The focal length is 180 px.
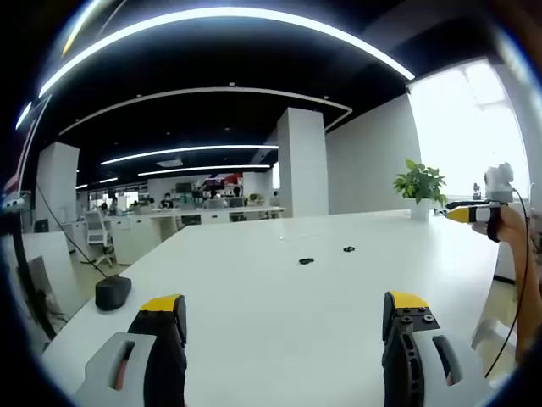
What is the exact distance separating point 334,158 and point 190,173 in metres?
4.16

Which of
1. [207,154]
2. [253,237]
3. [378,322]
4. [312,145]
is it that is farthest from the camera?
[207,154]

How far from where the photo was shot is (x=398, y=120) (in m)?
1.99

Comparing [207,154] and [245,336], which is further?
[207,154]

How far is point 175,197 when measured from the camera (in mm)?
5168

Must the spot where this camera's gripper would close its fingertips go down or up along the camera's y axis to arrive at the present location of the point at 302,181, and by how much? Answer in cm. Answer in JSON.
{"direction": "up", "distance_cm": 58.4}

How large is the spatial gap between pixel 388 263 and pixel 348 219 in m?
0.73

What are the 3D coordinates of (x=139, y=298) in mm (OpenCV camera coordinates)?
(-219, 133, 194)

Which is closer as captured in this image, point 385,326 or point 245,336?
point 385,326

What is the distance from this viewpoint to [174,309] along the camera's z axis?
0.268 ft

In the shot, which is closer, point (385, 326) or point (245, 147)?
point (385, 326)

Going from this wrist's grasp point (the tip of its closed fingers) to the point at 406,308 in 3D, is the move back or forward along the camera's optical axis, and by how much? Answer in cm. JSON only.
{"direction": "back", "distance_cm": 5.6}

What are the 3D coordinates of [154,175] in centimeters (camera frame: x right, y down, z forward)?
(-399.2, -121.6, 467.6)

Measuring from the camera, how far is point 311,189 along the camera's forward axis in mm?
3007

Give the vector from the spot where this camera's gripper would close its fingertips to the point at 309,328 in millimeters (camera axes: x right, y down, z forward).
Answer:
(36, 75, 43)

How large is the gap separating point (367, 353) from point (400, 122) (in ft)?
9.63

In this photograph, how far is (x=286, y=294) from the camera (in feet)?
0.81

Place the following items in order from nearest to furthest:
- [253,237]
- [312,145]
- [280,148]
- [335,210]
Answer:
[253,237] < [312,145] < [280,148] < [335,210]

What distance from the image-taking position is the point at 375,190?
8.819 ft

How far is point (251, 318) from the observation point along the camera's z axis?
190 mm

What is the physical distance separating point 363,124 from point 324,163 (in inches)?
42.17

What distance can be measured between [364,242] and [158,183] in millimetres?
6000

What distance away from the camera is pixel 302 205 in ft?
9.86

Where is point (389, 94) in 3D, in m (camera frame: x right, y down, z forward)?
(1.797, -1.928, 2.007)

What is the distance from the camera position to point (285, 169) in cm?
309.2

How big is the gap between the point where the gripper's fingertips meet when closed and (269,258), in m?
0.30

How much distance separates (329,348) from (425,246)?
0.44 meters
